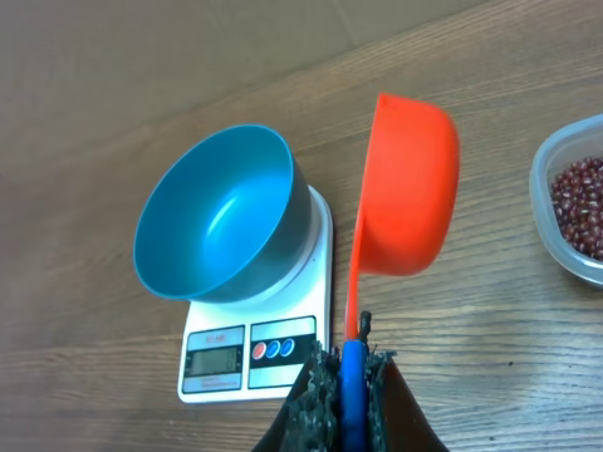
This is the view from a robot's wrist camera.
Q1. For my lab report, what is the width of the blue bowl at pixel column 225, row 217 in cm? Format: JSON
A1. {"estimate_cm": 16.7}

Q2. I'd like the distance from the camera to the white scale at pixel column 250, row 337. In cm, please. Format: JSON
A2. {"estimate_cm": 36.4}

